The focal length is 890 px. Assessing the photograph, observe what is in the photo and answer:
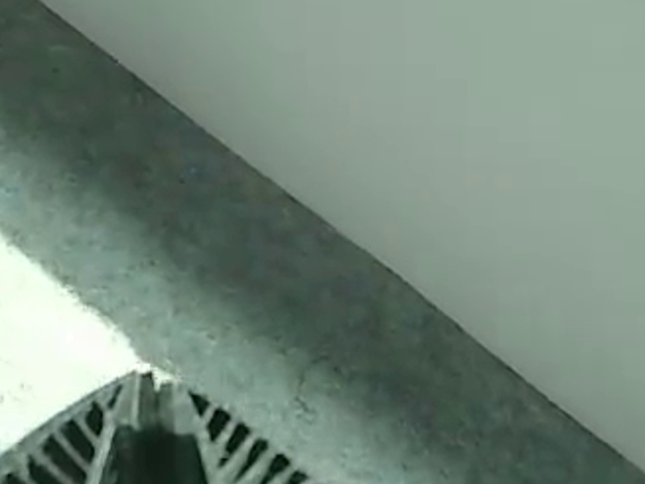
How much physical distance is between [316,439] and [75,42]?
0.699 feet

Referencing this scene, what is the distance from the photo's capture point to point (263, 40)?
0.45 metres

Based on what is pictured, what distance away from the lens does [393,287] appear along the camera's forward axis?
16.56 inches

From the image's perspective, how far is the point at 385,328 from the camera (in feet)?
1.33

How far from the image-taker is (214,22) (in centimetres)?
45.1

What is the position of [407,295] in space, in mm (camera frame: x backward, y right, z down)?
(-422, 39, 25)

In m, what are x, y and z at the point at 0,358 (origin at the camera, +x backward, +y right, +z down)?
(-0.315, -0.117, 0.042)

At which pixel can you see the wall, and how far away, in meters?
(411, 4), 0.401 meters

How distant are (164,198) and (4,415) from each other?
121 mm

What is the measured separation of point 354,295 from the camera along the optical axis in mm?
407

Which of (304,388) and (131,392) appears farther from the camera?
(304,388)

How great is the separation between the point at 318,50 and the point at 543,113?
0.11 m

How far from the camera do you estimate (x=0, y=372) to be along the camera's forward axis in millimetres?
313

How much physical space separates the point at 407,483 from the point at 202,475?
27.3 centimetres

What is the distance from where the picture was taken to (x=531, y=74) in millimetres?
395

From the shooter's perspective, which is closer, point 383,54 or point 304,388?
point 304,388

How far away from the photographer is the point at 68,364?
32.6cm

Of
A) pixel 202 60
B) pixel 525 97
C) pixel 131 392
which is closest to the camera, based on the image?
pixel 131 392
